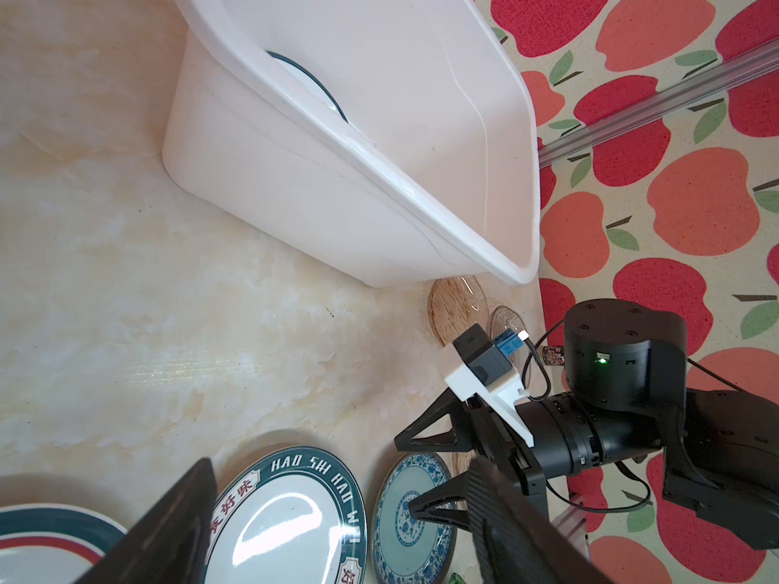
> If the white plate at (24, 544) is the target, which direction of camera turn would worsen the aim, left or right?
right
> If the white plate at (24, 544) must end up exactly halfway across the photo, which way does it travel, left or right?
right
